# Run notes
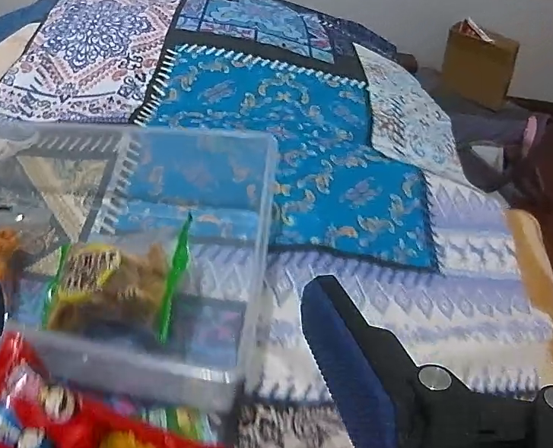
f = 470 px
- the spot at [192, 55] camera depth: 474 mm
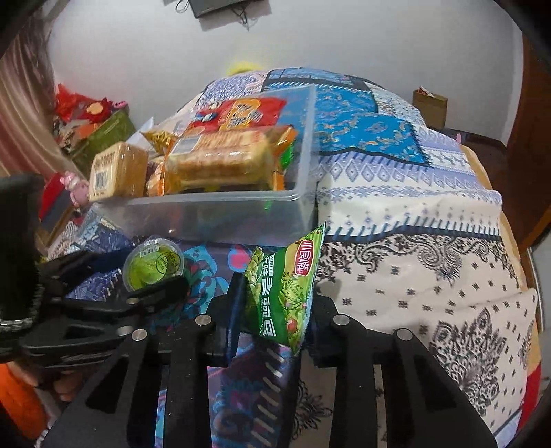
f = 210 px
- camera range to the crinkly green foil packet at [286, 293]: 93 mm
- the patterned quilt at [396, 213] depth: 156 mm
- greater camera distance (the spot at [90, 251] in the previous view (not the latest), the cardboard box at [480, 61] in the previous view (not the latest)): The cardboard box at [480, 61] in the previous view (not the latest)
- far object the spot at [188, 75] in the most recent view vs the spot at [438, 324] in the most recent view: The spot at [188, 75] in the most recent view
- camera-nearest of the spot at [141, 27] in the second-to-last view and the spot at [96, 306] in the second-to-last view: The spot at [96, 306] in the second-to-last view
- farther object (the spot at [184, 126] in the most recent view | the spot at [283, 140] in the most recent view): The spot at [184, 126] in the most recent view
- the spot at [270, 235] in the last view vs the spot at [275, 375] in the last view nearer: The spot at [275, 375] in the last view
